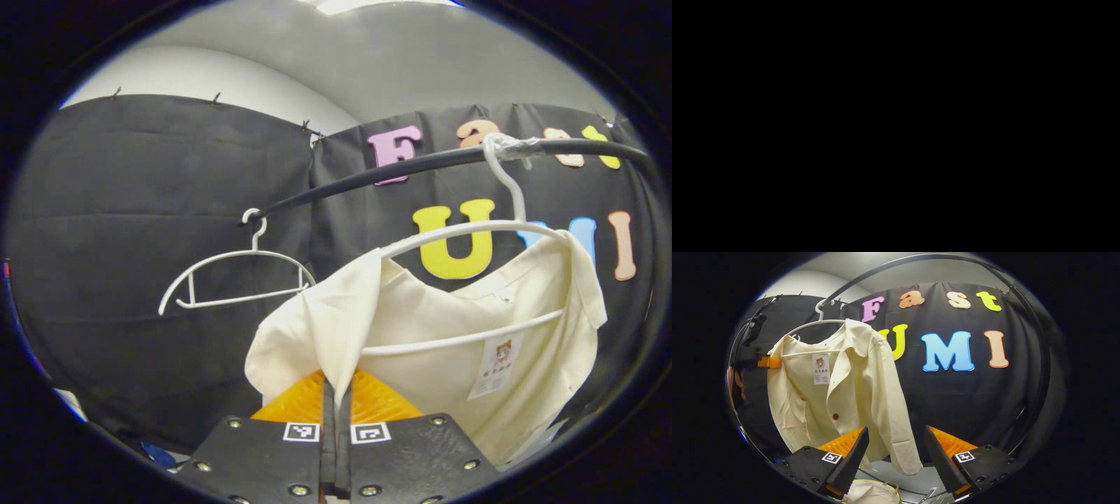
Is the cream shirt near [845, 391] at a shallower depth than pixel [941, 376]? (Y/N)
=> Y.
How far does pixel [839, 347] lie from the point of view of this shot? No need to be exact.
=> 0.26 meters.
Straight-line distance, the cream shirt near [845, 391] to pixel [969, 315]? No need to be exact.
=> 0.91 meters.
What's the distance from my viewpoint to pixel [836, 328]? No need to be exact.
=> 1.05 meters.
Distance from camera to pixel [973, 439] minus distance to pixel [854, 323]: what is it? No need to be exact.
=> 0.39 meters.
